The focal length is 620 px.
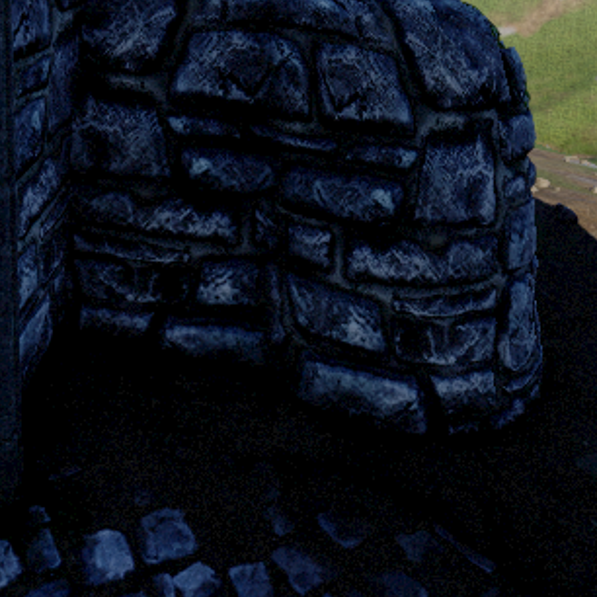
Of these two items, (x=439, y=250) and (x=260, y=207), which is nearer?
(x=439, y=250)

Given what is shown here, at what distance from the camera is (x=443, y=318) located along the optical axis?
14.3ft

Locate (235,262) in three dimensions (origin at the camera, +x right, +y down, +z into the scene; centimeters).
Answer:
(-48, -28, 460)

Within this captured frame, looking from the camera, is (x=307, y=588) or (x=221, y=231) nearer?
(x=307, y=588)

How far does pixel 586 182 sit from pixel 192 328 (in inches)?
521

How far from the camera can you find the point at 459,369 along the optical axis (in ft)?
14.6

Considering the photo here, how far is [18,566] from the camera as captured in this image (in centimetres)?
308

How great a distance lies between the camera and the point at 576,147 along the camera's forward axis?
50.1 meters

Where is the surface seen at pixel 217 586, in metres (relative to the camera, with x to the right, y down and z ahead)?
(-0.42, 1.46, 3.21)

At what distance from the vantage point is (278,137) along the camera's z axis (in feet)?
13.8

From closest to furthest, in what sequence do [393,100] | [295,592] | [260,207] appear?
1. [295,592]
2. [393,100]
3. [260,207]

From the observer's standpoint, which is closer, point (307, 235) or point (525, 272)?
point (307, 235)

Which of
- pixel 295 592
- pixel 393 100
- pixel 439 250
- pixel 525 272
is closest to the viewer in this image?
pixel 295 592

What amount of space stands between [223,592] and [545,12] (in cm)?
7246

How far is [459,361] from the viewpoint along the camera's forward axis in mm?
4449

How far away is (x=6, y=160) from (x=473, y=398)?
344cm

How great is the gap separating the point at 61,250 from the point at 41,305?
0.51 meters

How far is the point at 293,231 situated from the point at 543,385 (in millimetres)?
2640

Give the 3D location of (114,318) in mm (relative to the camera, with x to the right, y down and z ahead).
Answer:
(-1425, 147, 4755)

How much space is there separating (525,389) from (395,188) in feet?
6.78

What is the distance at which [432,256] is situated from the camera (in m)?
4.20

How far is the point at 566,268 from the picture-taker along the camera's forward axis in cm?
788

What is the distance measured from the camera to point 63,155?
417 cm
